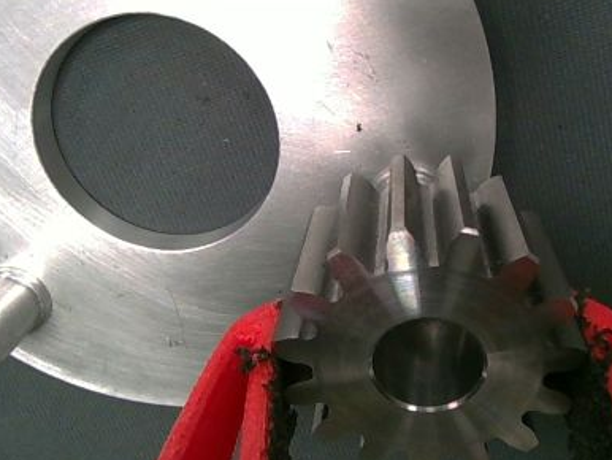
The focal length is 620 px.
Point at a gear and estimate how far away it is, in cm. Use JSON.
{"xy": [428, 333], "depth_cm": 8.3}
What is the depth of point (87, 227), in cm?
13.3
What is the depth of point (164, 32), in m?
0.12
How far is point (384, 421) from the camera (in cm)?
8.3
